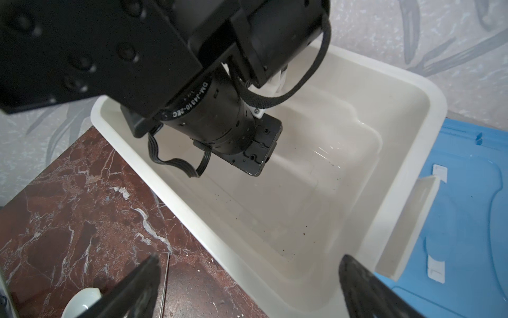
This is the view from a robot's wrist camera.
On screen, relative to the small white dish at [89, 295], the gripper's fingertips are higher.
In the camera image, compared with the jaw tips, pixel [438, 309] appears lower.
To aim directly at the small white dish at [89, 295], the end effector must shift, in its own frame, down.
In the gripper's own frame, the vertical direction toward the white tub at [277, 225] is down.
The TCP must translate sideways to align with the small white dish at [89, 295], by 9.6in left.
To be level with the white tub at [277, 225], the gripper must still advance 6.1in.
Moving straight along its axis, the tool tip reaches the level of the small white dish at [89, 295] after 4.0in.
